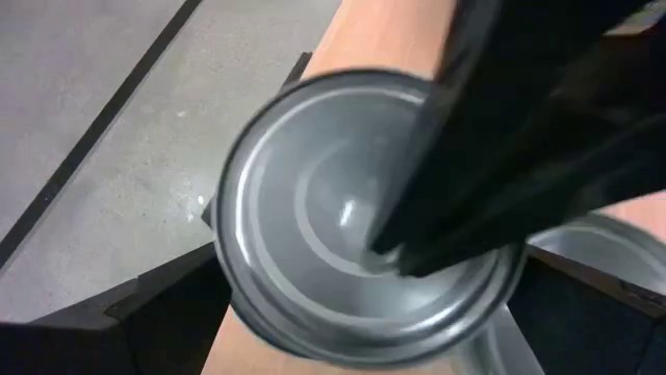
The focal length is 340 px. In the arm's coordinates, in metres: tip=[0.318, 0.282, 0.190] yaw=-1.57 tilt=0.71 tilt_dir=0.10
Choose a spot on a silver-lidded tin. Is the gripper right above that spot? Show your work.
Silver-lidded tin: pixel (358, 265)
Going straight down, the gripper lands at: (367, 250)
Error right in the image ≈ -0.002 m
Error up in the image ≈ -0.009 m
Image right, in the arm's axes = (cos(yaw), sin(yaw)) = (cos(-1.57), sin(-1.57)) = (0.001, -1.000)
Image up, in the arm's axes = (-sin(yaw), cos(yaw)) = (1.000, 0.001)
Move = error right × image right + error up × image up = -0.002 × (0.001, -1.000) + (-0.009) × (1.000, 0.001) = (-0.009, 0.002) m
Target = tip + move = (0.318, 0.282) + (-0.009, 0.002) = (0.309, 0.284) m
Length of the move = √((-0.009)² + 0.002²) = 0.009 m
Lined up (within 0.02 m)? 0.009 < 0.02, so yes
